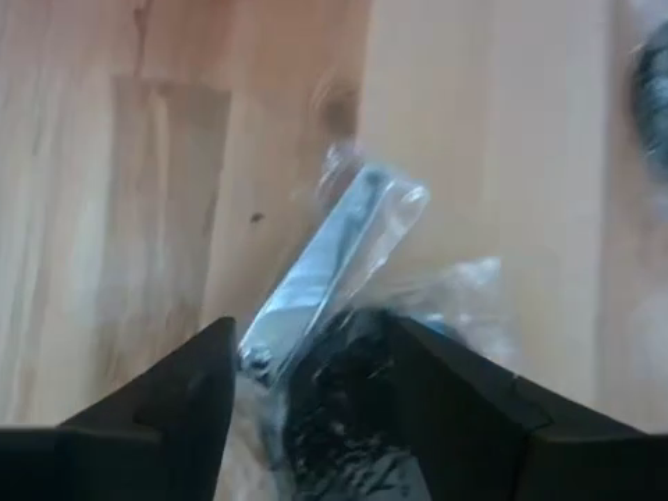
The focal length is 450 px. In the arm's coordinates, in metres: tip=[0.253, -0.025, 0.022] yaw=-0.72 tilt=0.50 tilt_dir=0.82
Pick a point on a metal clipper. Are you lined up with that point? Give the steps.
Metal clipper: at (334, 272)
Going straight down, the gripper lands at: (313, 331)
Gap right in the image ≈ 0.007 m
Gap up in the image ≈ 0.018 m
Image right, in the arm's axes = (cos(yaw), sin(yaw)) = (cos(-0.72), sin(-0.72)) = (0.752, -0.659)
Image up, in the arm's axes = (-sin(yaw), cos(yaw)) = (0.659, 0.752)
Move = gap right × image right + gap up × image up = 0.007 × (0.752, -0.659) + 0.018 × (0.659, 0.752) = (0.017, 0.009) m
Target = tip + move = (0.253, -0.025) + (0.017, 0.009) = (0.270, -0.016) m
Distance to move = √(0.017² + 0.009²) = 0.019 m
Lined up (within 0.02 m)? 0.019 < 0.02, so yes
